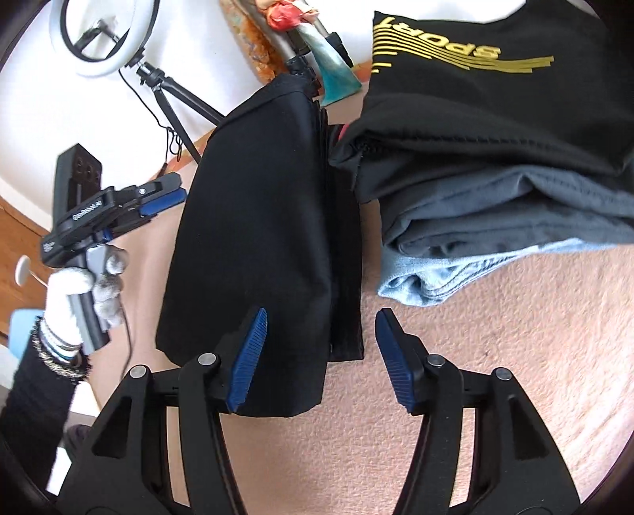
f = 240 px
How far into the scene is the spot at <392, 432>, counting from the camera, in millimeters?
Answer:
About 99 millimeters
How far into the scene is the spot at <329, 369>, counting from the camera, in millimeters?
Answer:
About 133 millimeters
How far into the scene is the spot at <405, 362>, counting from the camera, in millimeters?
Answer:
About 73 millimeters
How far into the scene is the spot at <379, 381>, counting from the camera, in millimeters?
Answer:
About 117 millimeters
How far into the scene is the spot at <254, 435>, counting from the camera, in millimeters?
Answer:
About 129 millimeters
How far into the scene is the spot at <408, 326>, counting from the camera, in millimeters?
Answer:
About 123 millimeters
